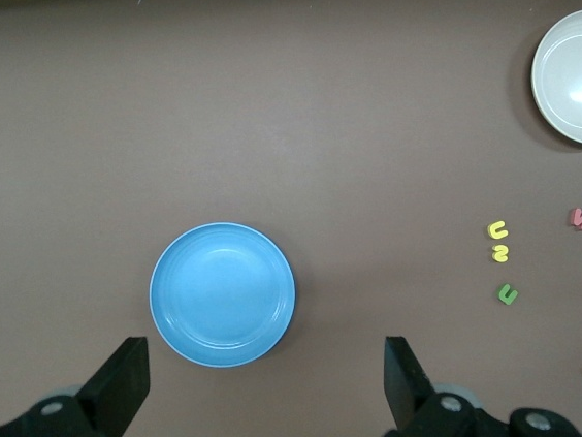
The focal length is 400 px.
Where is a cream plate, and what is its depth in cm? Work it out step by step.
Pixel: (579, 76)
Endpoints: (575, 11), (575, 142)
Size in pixels = 142 - 11 = 131 px
Physical size ≈ 18.8 cm
Depth = focal length × physical size / size in pixels = 400 × 18.8 / 131 = 57.4 cm
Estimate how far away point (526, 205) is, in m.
0.582
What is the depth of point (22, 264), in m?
0.560
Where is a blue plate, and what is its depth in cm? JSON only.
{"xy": [223, 295], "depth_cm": 56.3}
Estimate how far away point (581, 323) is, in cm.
58.2
